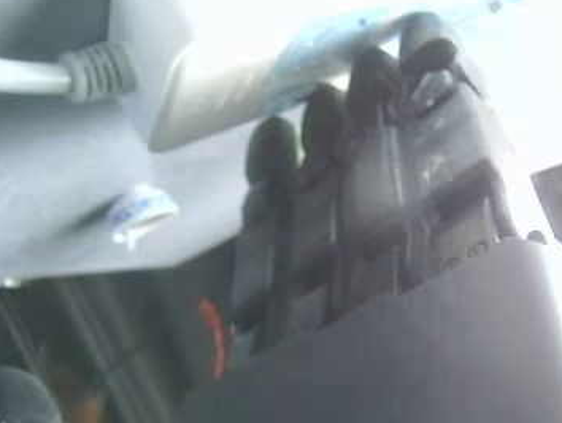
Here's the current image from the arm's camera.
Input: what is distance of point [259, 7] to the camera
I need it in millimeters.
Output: Estimated at 113 millimeters.
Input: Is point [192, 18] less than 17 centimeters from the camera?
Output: Yep
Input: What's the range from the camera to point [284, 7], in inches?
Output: Point [284, 7] sits about 4.5 inches away.
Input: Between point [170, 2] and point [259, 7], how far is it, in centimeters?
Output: ~1.8 centimeters
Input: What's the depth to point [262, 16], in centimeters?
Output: 11.3 centimeters from the camera.
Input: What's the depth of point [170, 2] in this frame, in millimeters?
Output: About 109 millimeters from the camera.
